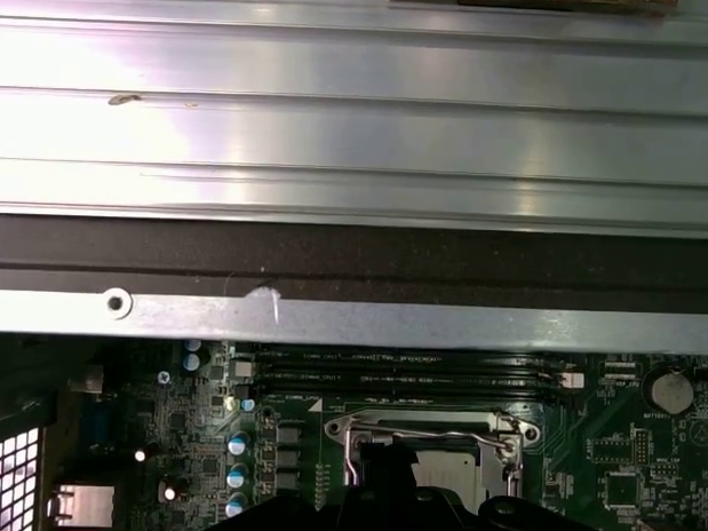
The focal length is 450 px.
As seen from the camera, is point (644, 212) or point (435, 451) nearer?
point (435, 451)

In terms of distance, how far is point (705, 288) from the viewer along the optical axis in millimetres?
71

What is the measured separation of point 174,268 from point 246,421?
0.537ft

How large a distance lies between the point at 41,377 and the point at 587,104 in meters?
0.292

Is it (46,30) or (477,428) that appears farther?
(46,30)

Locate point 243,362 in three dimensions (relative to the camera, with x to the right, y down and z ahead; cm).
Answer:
(-4.9, 4.3, 19.8)

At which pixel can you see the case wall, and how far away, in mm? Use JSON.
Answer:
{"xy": [352, 318], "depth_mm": 70}

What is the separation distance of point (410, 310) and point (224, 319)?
29 mm

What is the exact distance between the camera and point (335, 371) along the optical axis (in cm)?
21.5

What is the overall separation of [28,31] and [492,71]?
0.262 m

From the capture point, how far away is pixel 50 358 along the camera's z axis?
14.4 centimetres

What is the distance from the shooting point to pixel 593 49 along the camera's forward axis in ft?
0.850

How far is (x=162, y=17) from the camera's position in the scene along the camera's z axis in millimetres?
254

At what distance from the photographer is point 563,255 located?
0.070 metres

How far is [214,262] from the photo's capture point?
2.73 inches

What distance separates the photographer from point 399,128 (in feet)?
0.855

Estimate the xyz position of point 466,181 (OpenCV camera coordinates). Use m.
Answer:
(0.065, -0.049, 0.263)
